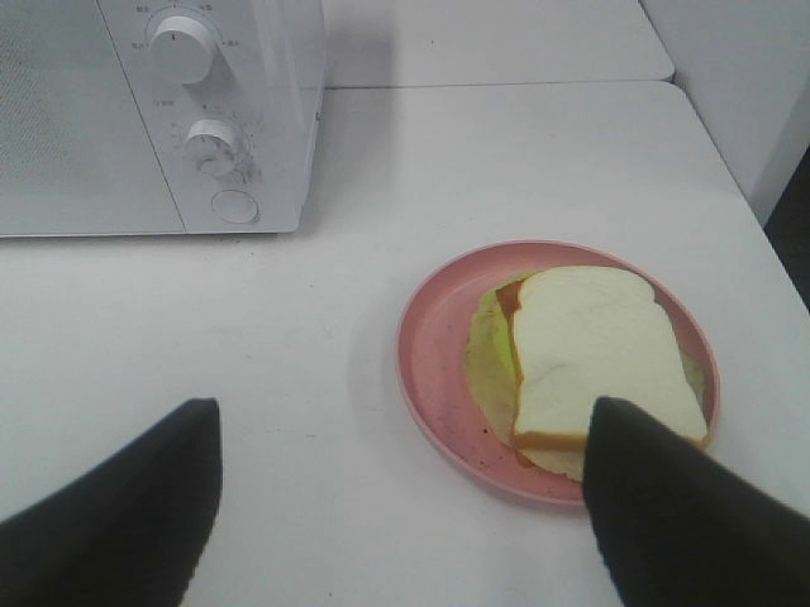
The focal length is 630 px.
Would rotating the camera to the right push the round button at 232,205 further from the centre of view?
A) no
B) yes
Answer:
B)
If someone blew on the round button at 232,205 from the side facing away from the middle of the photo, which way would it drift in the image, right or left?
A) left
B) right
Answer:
B)
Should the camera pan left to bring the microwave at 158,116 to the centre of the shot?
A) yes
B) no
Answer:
A)
